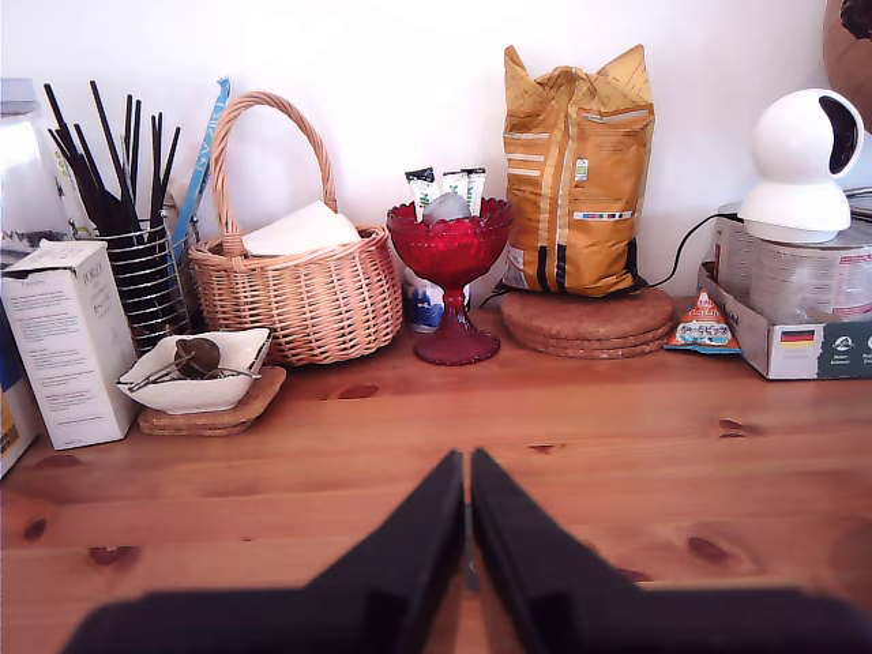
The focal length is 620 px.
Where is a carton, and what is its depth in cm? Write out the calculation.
Position in the image: (71, 341)
Edge pixels: (45, 241), (103, 442)
Apparent size = √((103 - 45)² + (442 - 241)²) = 209 px
Physical size ≈ 17.3 cm
Depth = focal length · physical size / apparent size = 620 · 17.3 / 209 = 51.3 cm
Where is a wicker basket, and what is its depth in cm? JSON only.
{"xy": [294, 293], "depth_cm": 56.5}
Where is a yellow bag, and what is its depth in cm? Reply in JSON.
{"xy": [574, 177], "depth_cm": 61.4}
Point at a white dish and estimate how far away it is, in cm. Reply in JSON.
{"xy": [198, 372], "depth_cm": 51.9}
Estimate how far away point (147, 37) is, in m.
0.662
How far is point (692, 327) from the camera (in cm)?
60.1
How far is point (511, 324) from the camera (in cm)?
65.3
